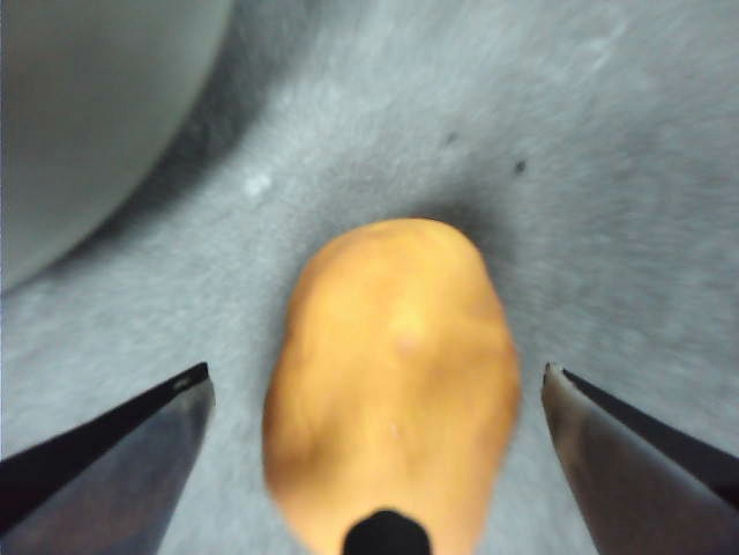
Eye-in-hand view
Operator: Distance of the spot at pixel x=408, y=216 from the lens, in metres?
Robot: Looks like 0.172 m.
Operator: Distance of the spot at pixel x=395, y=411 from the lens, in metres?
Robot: Looks like 0.103 m.
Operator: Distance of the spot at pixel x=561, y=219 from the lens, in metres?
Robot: Looks like 0.171 m.
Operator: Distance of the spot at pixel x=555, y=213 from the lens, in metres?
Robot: Looks like 0.171 m.
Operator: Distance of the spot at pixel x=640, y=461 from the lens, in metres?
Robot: Looks like 0.093 m.
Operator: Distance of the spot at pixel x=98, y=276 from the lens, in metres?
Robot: Looks like 0.172 m.
